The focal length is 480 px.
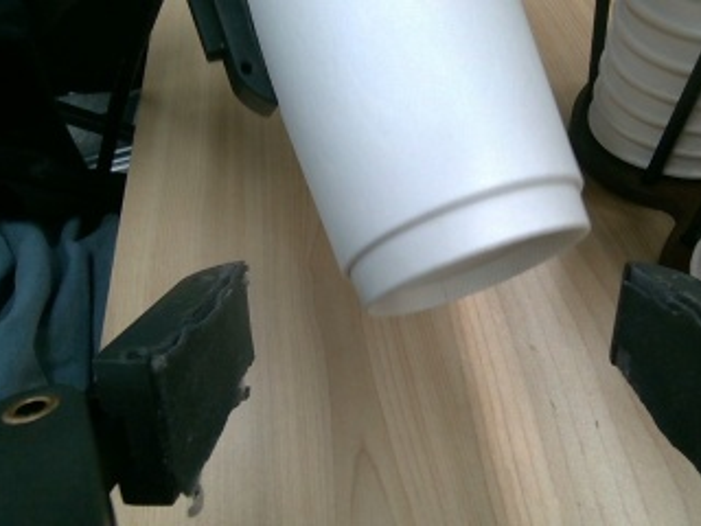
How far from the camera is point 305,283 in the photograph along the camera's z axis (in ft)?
0.808

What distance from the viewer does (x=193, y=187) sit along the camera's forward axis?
11.92 inches

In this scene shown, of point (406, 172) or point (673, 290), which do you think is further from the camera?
point (406, 172)

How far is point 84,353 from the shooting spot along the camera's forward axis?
255 mm

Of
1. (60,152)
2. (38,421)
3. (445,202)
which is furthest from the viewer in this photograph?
(60,152)

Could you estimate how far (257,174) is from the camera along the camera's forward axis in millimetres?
296

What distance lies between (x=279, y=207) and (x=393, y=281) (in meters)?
0.187

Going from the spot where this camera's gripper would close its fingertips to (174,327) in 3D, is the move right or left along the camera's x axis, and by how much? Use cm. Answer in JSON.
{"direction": "left", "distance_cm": 4.5}

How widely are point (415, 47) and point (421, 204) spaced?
33 millimetres

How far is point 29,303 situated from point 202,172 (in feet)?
0.387

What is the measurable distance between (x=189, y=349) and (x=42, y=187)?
30.1 centimetres

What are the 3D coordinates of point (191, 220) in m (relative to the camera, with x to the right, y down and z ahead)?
(-0.092, -0.025, 0.288)

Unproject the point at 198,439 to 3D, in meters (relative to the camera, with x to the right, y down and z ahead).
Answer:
(-0.023, 0.027, 0.075)

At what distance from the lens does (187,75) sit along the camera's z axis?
1.210ft

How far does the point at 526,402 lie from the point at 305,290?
0.117 m

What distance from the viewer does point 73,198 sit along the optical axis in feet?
1.077

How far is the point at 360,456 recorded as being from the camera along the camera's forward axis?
19.5cm

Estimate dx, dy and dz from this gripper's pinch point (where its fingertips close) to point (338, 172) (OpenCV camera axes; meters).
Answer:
(-0.021, -0.027, -0.005)

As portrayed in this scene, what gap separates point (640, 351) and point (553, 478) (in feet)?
0.377

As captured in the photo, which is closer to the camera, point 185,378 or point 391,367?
point 185,378

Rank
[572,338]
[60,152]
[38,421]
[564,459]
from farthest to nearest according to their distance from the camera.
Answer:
[60,152] > [572,338] > [564,459] > [38,421]

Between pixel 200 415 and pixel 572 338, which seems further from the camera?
pixel 572 338

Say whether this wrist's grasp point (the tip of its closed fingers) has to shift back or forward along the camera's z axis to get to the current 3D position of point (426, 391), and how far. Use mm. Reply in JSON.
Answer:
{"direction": "forward", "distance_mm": 91}

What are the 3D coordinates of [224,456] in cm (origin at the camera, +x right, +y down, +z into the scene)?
(-5.3, 8.3, 20.8)

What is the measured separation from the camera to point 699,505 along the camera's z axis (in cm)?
15.8

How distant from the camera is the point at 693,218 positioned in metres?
0.189

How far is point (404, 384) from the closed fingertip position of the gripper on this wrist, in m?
0.106
